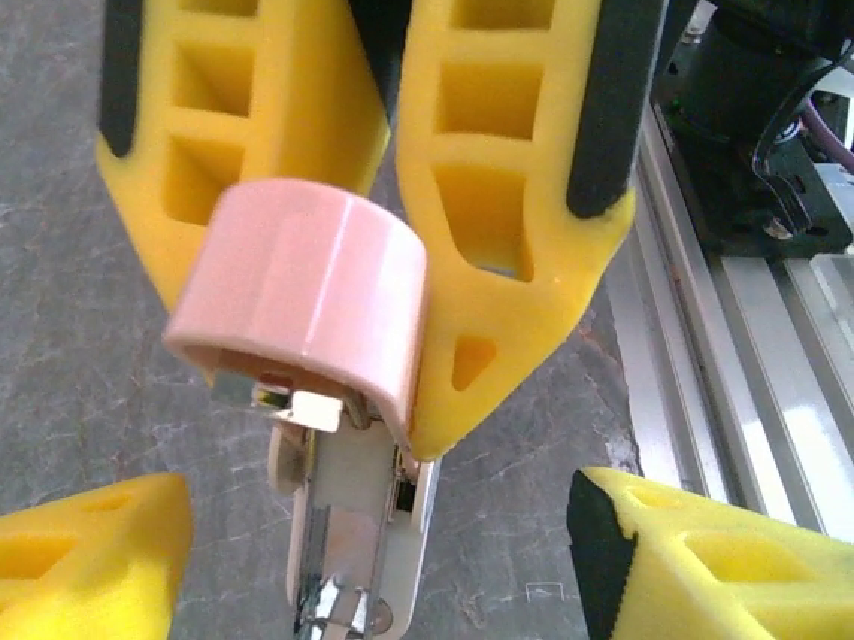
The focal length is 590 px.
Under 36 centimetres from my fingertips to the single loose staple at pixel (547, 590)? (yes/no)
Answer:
Yes
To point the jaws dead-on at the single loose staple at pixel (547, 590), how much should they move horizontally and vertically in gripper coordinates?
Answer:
Right by 6.0 centimetres; down by 11.4 centimetres
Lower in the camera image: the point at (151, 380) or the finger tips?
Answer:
The finger tips
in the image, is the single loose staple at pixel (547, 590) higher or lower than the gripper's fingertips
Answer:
Lower
